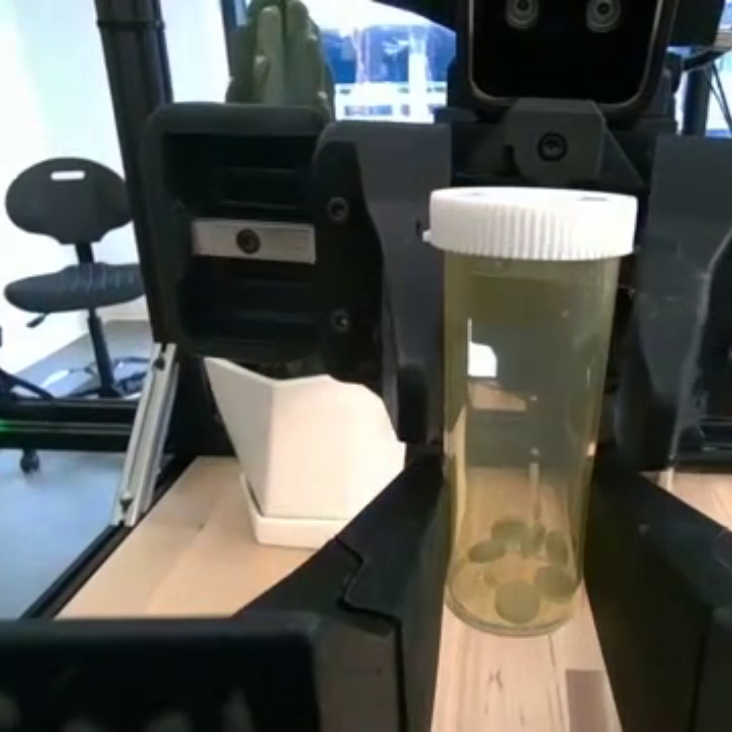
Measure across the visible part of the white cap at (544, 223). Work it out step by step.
Physical size ≈ 2.6 cm
Edges: (432, 223), (635, 223)
Size in the image = 635 - 432 = 203 px
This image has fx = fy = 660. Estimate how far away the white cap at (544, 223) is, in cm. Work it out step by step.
Depth = focal length · physical size / size in the image = 660 · 2.6 / 203 = 8.5 cm
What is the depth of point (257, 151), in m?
0.15
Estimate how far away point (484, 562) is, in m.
0.09
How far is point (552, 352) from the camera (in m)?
0.09
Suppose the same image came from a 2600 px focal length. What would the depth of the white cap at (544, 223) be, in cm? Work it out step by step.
Depth = focal length · physical size / size in the image = 2600 · 2.6 / 203 = 33.3 cm
